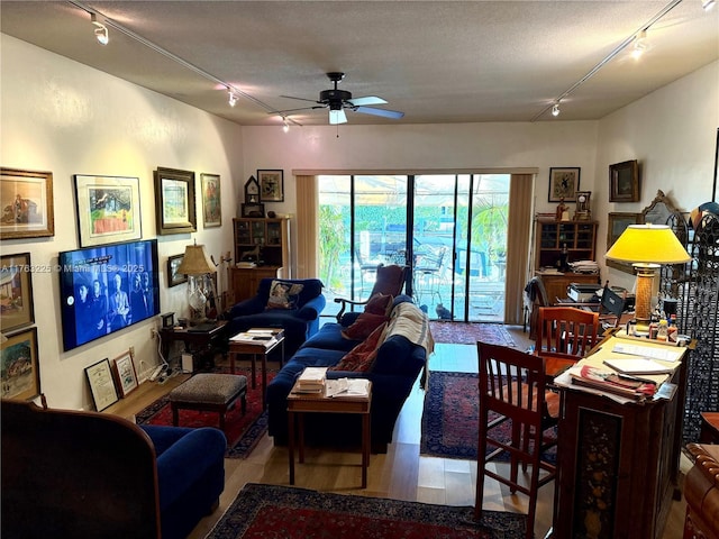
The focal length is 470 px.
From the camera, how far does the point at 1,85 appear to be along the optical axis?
10.2 feet

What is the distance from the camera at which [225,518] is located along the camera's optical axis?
2.75 metres

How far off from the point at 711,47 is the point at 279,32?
3069 millimetres

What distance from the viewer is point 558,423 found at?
91.8 inches

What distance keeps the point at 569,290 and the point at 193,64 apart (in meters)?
4.81

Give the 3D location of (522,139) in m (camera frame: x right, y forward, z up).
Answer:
(2.32, 6.64, 1.84)

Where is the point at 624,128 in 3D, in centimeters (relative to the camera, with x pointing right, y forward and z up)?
(315, 557, 168)

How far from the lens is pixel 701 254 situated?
3.32 metres

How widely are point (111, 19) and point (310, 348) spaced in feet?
9.86

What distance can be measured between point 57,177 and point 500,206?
5520mm

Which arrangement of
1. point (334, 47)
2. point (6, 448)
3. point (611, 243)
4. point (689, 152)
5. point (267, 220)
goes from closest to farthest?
point (6, 448)
point (334, 47)
point (689, 152)
point (611, 243)
point (267, 220)

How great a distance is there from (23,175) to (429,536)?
352cm

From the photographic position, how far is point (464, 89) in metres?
4.64

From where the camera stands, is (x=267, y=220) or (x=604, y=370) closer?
(x=604, y=370)

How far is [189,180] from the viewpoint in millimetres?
5543

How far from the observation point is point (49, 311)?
356cm

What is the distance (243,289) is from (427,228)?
288cm

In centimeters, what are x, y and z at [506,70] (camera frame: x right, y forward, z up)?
(124, 395, 168)

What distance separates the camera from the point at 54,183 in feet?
11.8

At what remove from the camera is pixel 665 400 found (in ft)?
6.64

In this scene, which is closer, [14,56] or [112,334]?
[14,56]

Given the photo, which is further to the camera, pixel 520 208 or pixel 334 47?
pixel 520 208

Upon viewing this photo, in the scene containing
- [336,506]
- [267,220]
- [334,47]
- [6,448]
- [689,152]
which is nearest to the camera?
[6,448]
